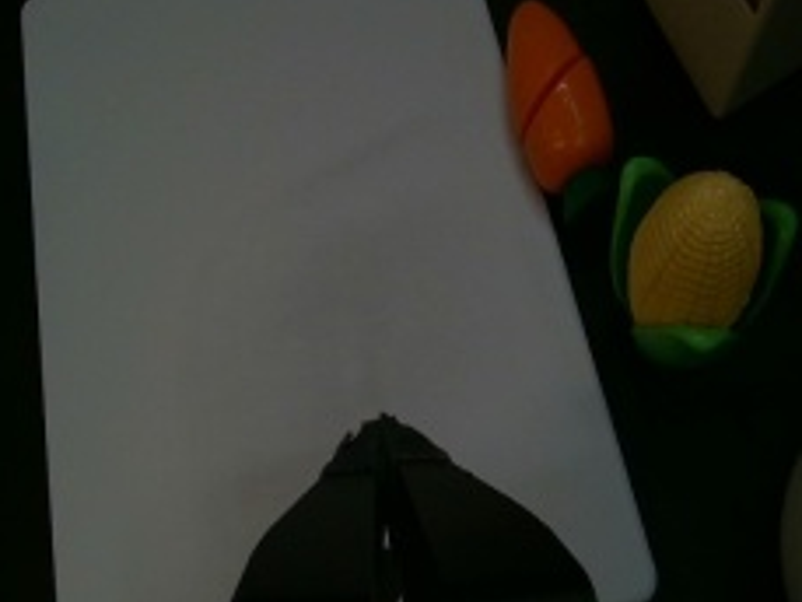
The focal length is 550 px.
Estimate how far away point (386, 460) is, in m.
0.121
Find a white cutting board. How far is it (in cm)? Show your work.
Pixel: (285, 201)
Opposite edges: (48, 373), (547, 223)
Size in the image = sqrt((547 - 48)^2 + (373 - 223)^2) = 521 px
Actual size ≈ 27.5 cm
Distance from the camera = focal length * actual size / size in the image = 550 * 27.5 / 521 = 29.0 cm
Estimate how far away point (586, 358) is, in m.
0.238
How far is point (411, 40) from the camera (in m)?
0.295
